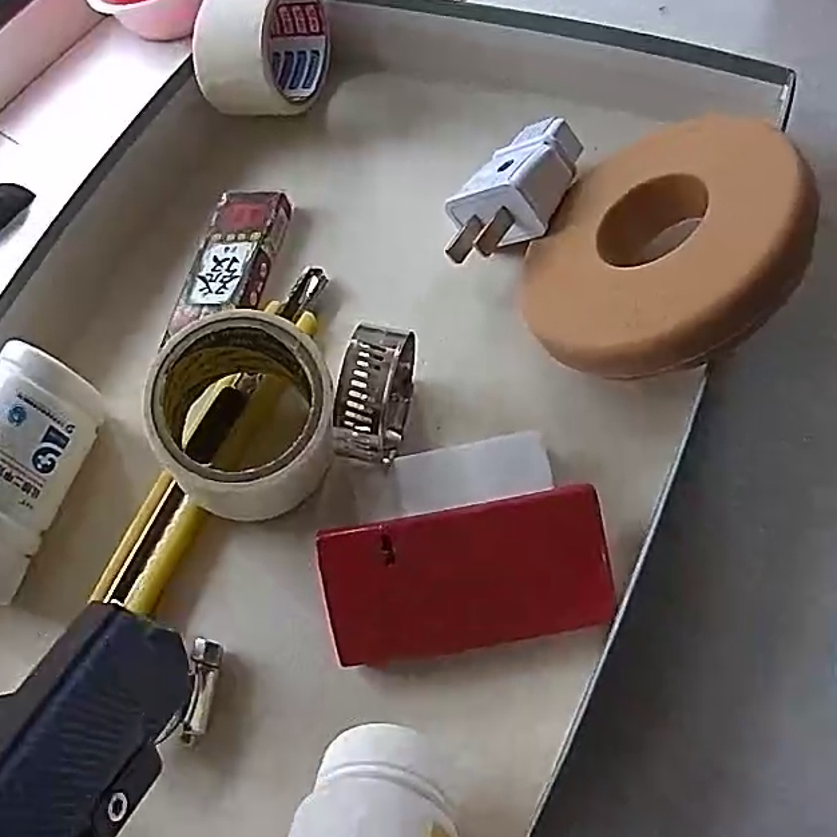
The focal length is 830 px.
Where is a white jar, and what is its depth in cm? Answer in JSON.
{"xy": [7, 467], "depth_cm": 19.5}
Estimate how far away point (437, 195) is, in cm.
26.2
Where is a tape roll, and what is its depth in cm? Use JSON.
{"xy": [241, 413], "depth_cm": 21.2}
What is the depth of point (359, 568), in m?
0.186
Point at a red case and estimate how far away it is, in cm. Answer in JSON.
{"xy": [468, 574], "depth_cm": 18.6}
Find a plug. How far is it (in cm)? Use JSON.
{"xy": [515, 193], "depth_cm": 22.1}
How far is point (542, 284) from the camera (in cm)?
21.6
